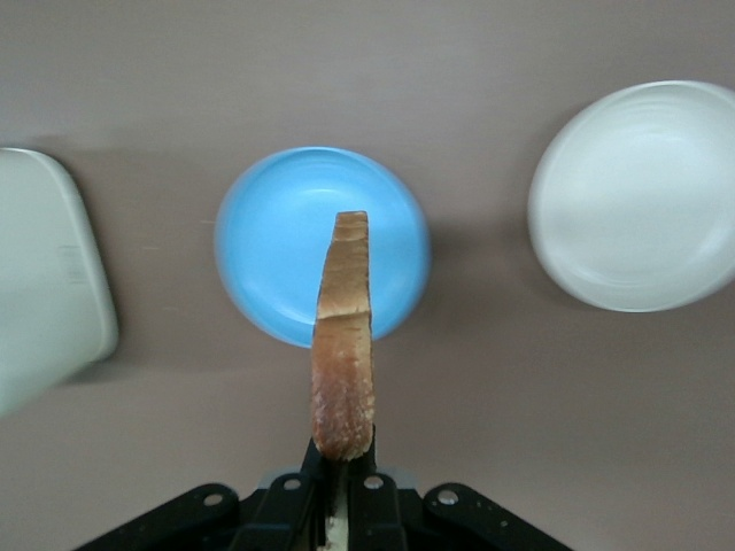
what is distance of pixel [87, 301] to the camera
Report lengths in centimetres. 45.0 cm
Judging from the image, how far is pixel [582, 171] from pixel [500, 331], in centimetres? 17.2 cm
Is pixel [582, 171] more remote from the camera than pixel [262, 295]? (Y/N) N
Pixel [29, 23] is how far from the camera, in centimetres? 41.5 cm
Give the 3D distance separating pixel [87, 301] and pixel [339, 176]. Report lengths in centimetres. 28.7 cm
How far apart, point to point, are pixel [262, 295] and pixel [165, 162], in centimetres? 16.3 cm
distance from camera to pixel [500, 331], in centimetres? 45.8 cm
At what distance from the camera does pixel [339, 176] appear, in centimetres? 42.1 cm
